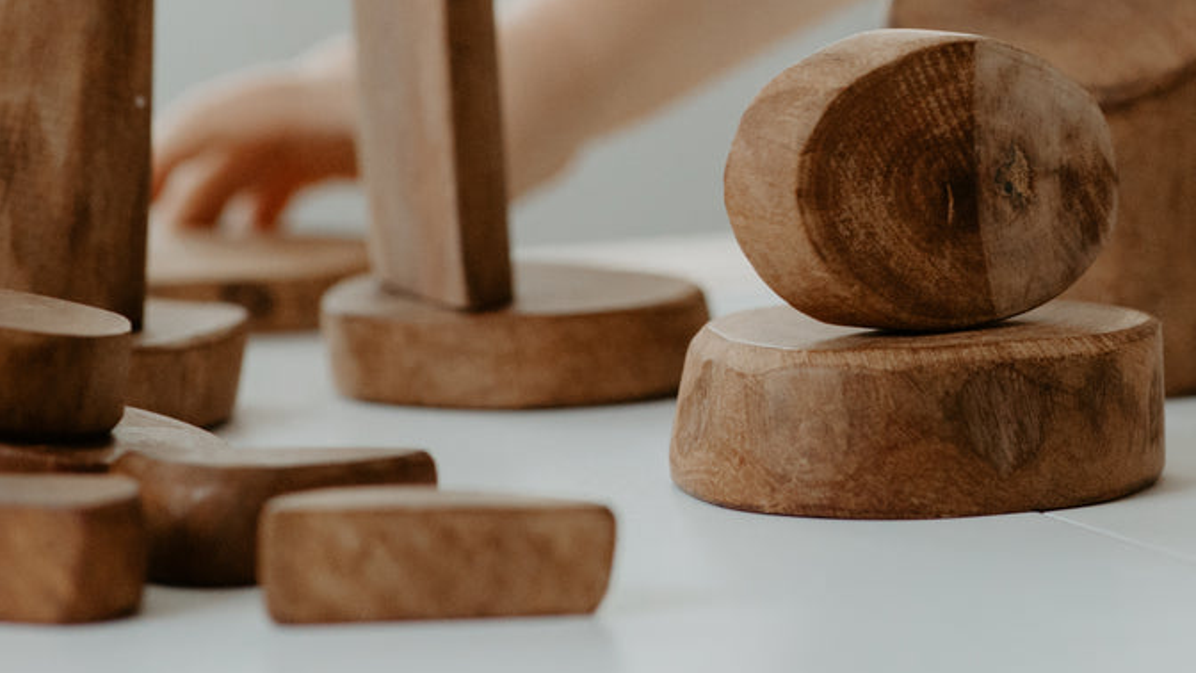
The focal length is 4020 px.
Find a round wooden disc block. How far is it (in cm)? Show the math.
Pixel: (921, 415)
Edge pixels: (673, 426), (1163, 405)
Apparent size = sqrt((1163 - 673)^2 + (426 - 405)^2) = 490 px
Physical size ≈ 9.7 cm
Depth = focal length * physical size / apparent size = 4020 * 9.7 / 490 = 79.6 cm
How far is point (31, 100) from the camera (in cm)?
85.2
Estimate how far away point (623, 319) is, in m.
0.91
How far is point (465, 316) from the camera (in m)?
0.90
